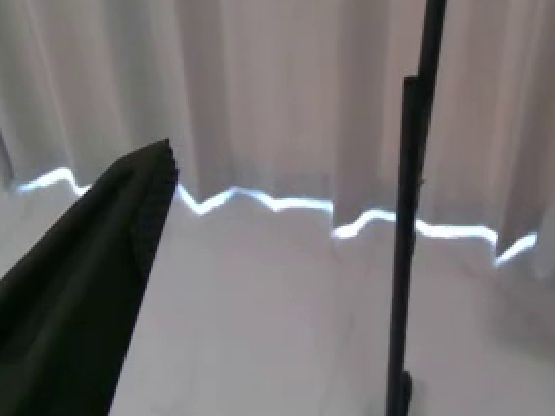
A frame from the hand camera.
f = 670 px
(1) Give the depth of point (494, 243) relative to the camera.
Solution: Depth: 163.1 centimeters.
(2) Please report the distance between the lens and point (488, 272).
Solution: Somewhere near 155.2 centimeters.
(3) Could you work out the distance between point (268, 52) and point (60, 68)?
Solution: Approximately 52.0 centimeters.
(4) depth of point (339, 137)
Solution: About 159.1 centimeters.
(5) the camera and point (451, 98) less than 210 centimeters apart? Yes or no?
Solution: Yes
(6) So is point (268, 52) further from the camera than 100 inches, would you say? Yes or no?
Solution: No
